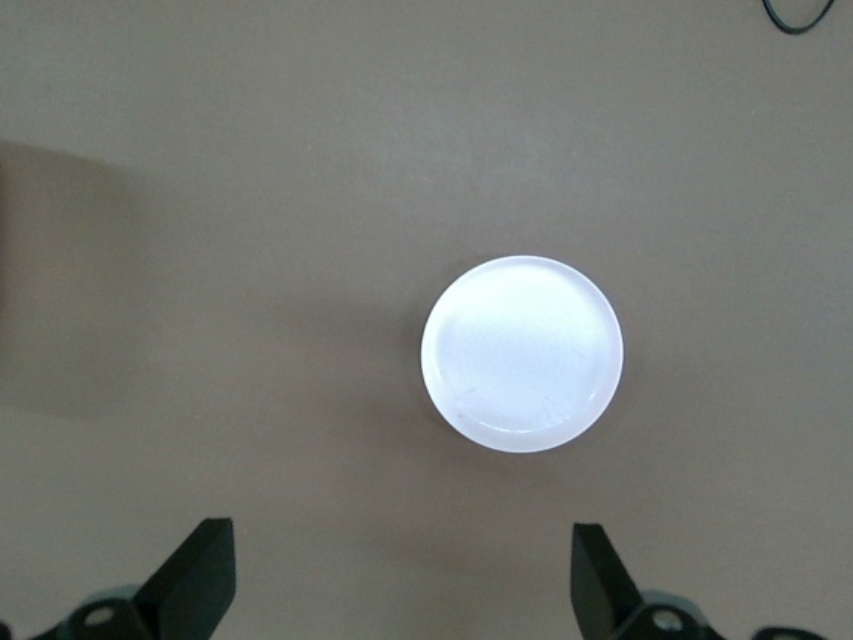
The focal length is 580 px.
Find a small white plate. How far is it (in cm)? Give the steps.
Location: (523, 347)
Edge pixels: (422, 354), (623, 354)
Apparent span = 623 − 422 = 201 px
True span ≈ 18.6 cm
Depth = focal length × true span ÷ apparent span = 580 × 18.6 ÷ 201 = 53.7 cm
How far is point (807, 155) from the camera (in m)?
0.510
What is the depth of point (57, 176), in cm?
54.1
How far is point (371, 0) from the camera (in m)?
0.505
